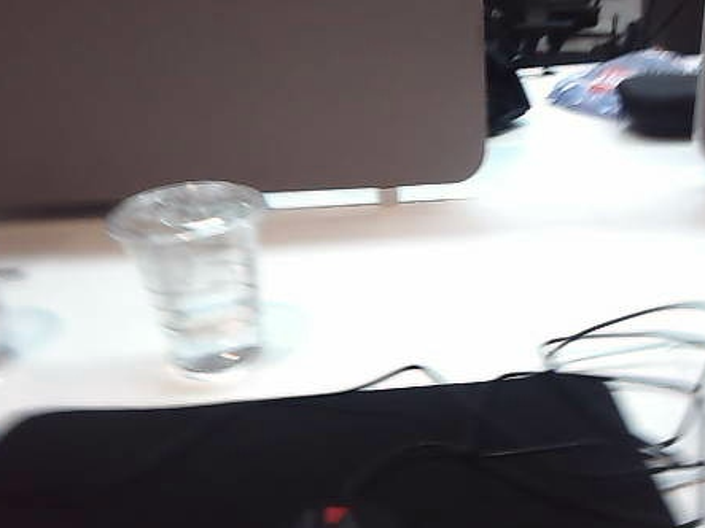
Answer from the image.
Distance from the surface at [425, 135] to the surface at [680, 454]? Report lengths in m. ~0.425 metres
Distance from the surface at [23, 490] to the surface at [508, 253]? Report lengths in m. ~0.392 metres
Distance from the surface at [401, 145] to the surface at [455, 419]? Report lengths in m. ~0.375 metres
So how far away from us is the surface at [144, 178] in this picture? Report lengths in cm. Around 75.4 centimetres.
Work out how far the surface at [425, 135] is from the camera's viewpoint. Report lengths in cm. It's about 70.4 centimetres away.
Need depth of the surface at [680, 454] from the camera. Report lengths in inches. 13.8 inches, roughly.
